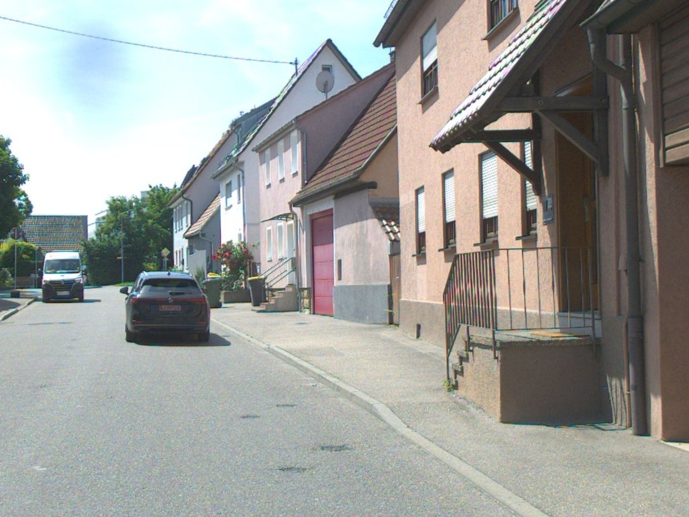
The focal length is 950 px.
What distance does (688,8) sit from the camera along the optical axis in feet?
25.4

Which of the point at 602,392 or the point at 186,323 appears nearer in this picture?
the point at 602,392

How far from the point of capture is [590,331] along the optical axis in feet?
31.0

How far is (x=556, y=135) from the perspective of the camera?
1038 centimetres

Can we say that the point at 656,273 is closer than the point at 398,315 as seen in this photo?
Yes

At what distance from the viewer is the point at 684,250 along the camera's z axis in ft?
25.7

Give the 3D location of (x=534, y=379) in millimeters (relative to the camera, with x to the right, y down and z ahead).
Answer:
(1793, 1090, 9171)

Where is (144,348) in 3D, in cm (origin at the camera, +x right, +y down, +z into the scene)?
(-384, 166, 1809)

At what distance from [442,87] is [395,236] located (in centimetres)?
710

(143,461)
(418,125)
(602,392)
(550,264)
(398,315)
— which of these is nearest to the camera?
(143,461)

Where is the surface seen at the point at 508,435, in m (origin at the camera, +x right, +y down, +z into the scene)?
(1.41, 1.45, 8.34)

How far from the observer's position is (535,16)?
10.9 metres

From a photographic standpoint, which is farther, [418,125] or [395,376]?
[418,125]

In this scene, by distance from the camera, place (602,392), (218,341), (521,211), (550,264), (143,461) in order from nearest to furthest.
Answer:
1. (143,461)
2. (602,392)
3. (550,264)
4. (521,211)
5. (218,341)

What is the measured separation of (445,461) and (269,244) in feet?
94.1

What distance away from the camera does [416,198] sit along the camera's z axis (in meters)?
18.8

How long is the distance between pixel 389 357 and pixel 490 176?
311 cm

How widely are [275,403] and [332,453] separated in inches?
111

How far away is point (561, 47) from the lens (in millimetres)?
10272

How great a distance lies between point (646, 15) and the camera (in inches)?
315

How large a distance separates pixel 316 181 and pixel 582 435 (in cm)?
2169

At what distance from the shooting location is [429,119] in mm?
17294

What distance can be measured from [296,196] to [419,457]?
24.3 meters
